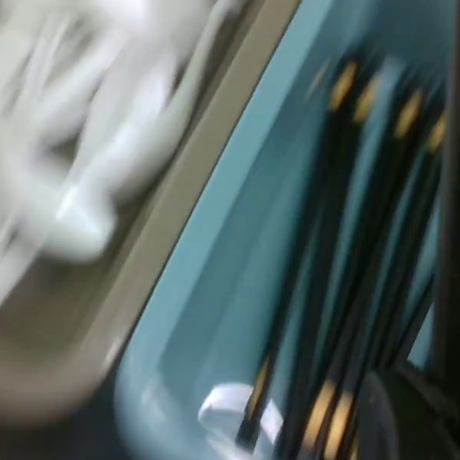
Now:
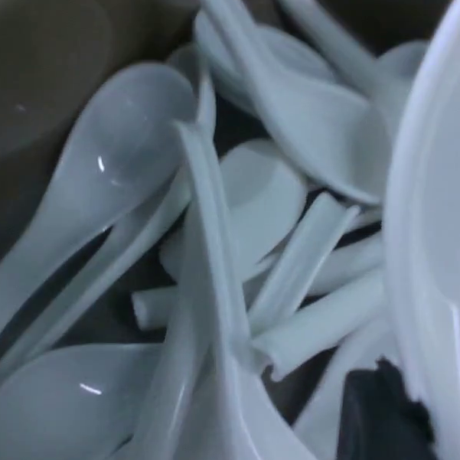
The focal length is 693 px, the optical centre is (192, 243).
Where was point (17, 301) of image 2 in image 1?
out of view
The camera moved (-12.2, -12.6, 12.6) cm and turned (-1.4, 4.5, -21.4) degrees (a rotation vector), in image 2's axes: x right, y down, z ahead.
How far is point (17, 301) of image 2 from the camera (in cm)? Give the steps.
In image 1: out of view, so can't triangulate
Depth ≈ 22.2 cm
